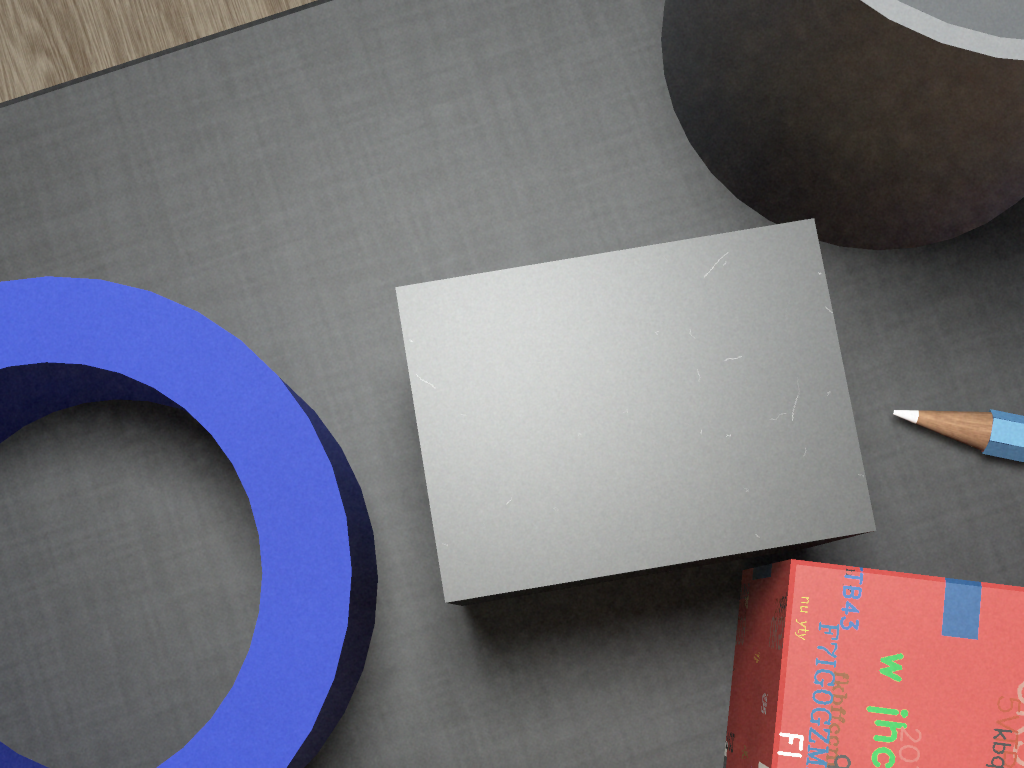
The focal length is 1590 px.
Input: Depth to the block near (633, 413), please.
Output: The block near (633, 413) sits about 10.3 inches away.
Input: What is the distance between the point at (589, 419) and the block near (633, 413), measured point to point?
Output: ~0.3 inches
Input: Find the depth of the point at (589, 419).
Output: Approximately 10.3 inches.
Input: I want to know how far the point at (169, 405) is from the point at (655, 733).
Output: It comes to 4.7 inches.
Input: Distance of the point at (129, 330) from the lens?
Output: Roughly 11.1 inches from the viewpoint.
